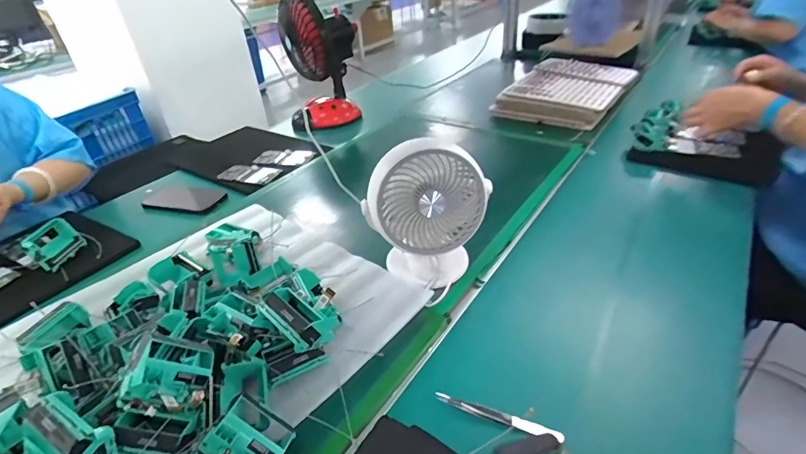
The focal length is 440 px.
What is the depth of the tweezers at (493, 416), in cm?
44.7
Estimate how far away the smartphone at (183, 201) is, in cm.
89.4
